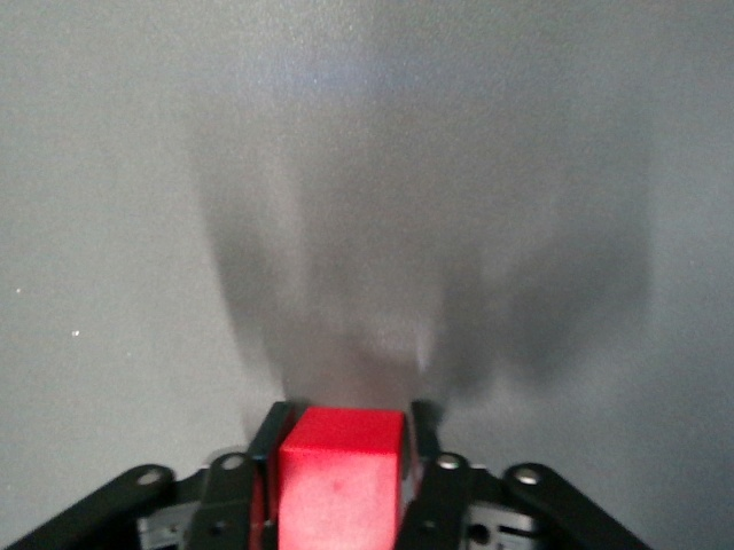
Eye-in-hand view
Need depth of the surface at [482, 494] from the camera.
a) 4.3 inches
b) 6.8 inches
a

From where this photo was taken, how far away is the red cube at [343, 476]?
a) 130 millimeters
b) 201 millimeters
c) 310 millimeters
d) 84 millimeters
a

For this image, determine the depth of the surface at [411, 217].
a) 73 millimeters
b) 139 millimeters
b

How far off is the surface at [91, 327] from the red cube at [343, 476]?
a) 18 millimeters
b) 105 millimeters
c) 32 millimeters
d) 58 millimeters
b

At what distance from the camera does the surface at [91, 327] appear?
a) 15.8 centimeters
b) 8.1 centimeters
a

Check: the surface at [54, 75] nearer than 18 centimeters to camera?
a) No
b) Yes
b

